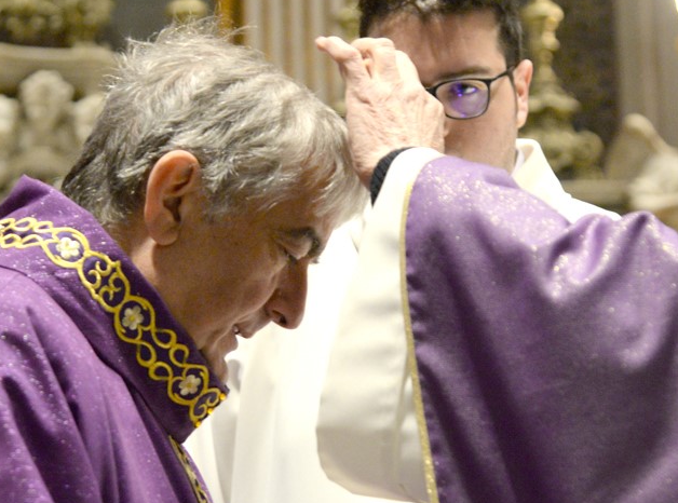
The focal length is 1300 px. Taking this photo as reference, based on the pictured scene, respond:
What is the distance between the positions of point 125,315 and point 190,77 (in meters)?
0.38

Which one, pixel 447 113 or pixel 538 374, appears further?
pixel 447 113

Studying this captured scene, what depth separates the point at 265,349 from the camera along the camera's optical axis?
3.01 m

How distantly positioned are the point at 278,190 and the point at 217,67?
206 millimetres

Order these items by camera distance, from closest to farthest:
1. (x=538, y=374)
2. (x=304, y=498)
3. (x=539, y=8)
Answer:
(x=538, y=374) < (x=304, y=498) < (x=539, y=8)

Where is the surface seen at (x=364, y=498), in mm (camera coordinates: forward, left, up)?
(2713, -53, -514)

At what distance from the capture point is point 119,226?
6.28 feet

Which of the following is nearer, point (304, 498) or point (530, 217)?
point (530, 217)

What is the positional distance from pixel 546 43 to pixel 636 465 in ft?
14.5

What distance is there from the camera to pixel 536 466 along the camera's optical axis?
174cm

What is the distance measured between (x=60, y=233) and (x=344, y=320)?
1.46 ft

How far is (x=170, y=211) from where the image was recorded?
1.89 meters

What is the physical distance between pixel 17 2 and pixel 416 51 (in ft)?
10.5

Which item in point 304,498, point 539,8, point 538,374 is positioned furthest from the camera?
point 539,8

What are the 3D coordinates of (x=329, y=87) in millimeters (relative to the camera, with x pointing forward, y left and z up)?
(5658, 40, 711)

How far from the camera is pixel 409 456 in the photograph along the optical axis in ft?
6.20

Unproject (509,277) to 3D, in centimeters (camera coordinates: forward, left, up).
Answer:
(182, -24, -4)

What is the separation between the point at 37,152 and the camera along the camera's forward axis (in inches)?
216

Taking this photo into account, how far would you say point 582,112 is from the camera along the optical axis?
21.7 feet

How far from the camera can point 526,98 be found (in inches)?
122

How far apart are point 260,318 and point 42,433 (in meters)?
0.61

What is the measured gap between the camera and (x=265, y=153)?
190 cm

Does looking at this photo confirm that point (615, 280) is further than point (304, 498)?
No
